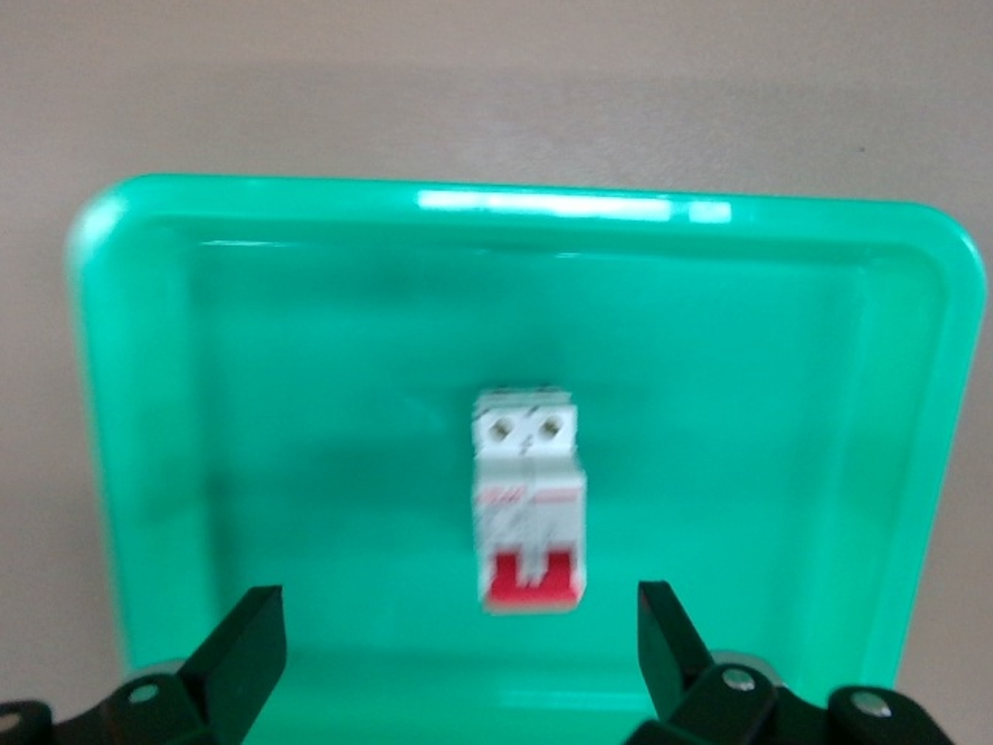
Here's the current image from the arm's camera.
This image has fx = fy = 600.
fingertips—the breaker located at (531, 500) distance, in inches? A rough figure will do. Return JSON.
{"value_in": 2}
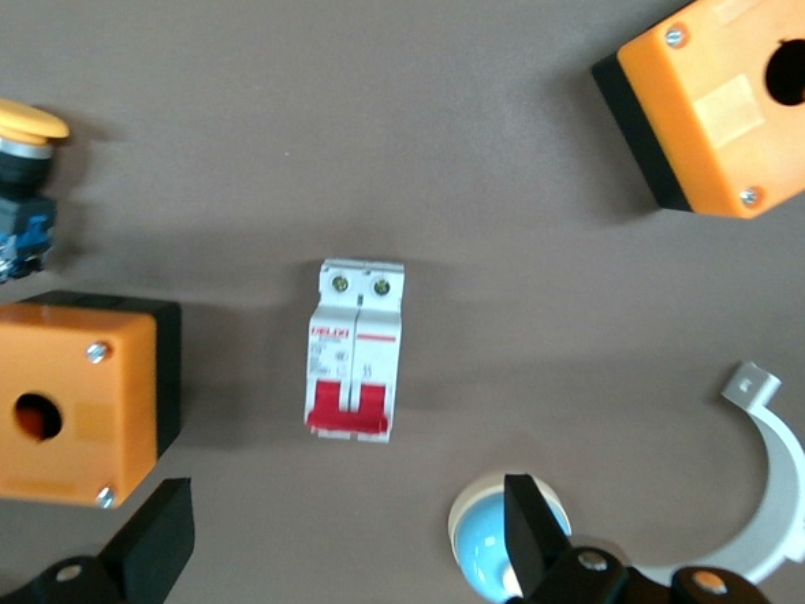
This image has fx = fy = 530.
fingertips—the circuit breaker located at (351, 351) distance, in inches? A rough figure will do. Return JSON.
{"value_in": 2}
